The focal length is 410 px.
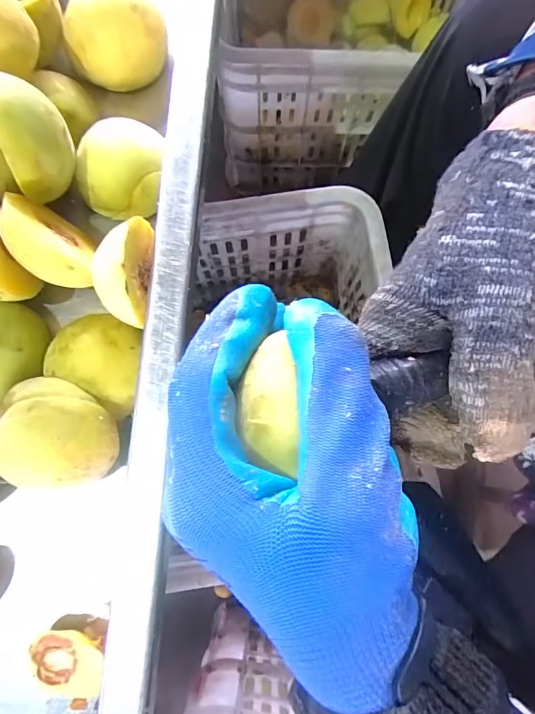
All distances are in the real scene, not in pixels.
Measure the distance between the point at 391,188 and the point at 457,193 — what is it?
29.1 cm

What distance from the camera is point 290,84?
0.489 metres

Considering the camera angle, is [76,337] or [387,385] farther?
[76,337]

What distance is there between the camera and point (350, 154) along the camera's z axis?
2.025 feet

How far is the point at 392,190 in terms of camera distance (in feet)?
1.401

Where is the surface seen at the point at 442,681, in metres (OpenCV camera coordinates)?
(0.052, 0.096, 0.121)

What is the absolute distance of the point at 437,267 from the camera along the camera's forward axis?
0.151 metres

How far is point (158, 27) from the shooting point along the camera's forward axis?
27.5 cm

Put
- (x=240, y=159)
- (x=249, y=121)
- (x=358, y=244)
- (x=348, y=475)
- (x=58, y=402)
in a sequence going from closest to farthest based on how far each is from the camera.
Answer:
(x=348, y=475) → (x=58, y=402) → (x=358, y=244) → (x=249, y=121) → (x=240, y=159)

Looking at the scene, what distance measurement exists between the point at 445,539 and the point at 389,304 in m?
0.098

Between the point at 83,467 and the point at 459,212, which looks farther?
the point at 83,467

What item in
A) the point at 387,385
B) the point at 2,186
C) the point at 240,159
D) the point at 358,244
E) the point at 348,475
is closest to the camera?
the point at 348,475

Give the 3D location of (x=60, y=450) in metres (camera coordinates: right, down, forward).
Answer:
(-0.104, 0.047, 0.210)

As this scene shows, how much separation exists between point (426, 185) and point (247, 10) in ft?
1.501

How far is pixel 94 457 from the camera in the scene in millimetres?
220

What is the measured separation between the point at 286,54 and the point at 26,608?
540 mm

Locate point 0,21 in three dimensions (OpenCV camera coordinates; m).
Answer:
(-0.142, -0.179, 0.223)

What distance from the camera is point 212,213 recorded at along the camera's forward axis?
0.417 meters

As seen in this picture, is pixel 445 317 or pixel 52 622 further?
pixel 52 622

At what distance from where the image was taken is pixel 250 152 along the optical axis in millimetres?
621

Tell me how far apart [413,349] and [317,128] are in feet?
1.696

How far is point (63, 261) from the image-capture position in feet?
0.723

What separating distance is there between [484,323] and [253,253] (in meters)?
0.393
